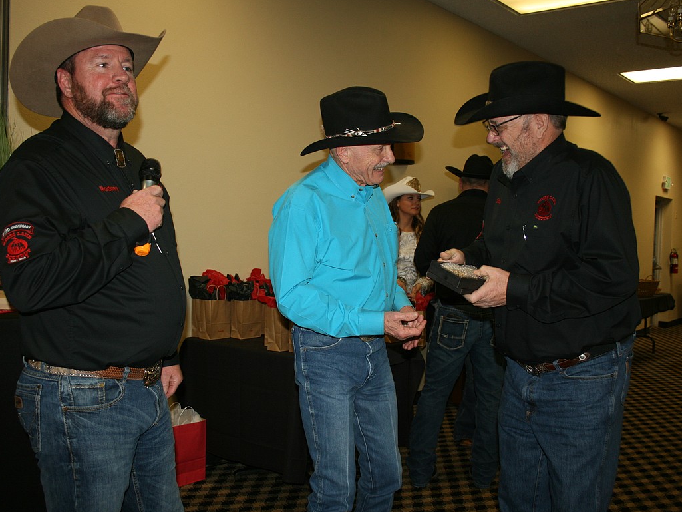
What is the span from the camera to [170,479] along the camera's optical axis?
1.83 m

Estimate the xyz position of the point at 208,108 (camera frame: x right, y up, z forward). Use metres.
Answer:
(-0.79, 0.88, 3.57)

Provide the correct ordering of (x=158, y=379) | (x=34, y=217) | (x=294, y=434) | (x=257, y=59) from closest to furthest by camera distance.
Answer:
(x=34, y=217), (x=158, y=379), (x=294, y=434), (x=257, y=59)

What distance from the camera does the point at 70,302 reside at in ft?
4.78

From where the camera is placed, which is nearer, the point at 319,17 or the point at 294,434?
the point at 294,434

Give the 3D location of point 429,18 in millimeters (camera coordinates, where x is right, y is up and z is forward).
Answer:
(823, 2208, 5535)

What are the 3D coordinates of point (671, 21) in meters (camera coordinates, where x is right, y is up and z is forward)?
(2.36, 1.68, 4.26)

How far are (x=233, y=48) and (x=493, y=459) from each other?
2.87 metres

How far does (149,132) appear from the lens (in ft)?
10.7

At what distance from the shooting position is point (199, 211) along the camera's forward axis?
3.55m

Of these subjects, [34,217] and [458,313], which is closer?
[34,217]

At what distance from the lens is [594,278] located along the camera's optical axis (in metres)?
1.76

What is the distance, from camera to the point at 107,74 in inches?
69.6

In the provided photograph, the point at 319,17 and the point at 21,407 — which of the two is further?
the point at 319,17

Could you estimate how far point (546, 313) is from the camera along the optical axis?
1.82 m

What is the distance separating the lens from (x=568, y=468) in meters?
1.83

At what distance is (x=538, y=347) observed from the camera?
1.86 meters

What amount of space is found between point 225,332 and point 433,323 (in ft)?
3.92

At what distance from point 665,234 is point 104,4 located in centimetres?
1139

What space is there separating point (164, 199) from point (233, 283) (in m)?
1.54

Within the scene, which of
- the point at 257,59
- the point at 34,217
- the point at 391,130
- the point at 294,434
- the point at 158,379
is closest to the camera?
the point at 34,217

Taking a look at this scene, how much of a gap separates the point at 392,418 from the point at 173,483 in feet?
2.50

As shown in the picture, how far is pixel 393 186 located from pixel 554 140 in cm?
236
